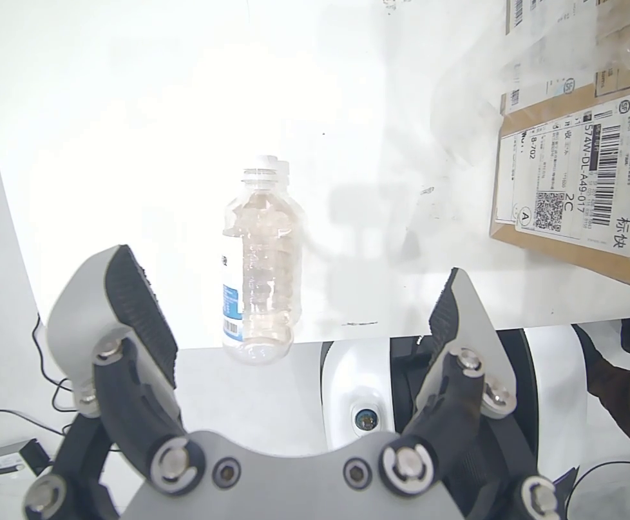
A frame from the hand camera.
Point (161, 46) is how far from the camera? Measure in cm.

26.7

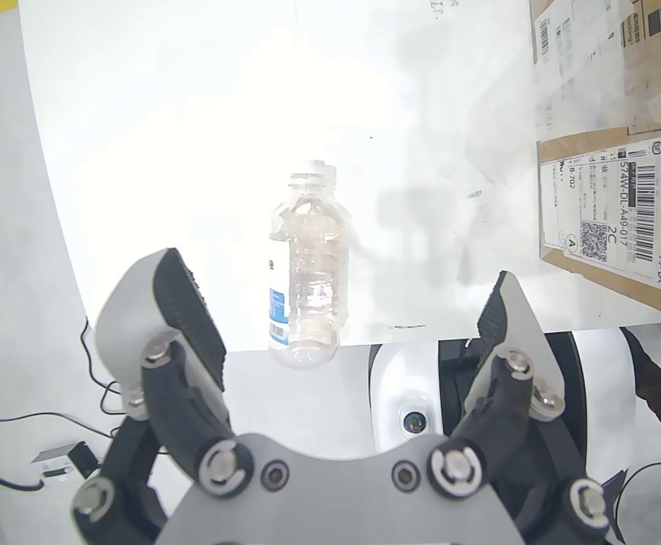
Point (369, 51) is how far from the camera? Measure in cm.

26.0

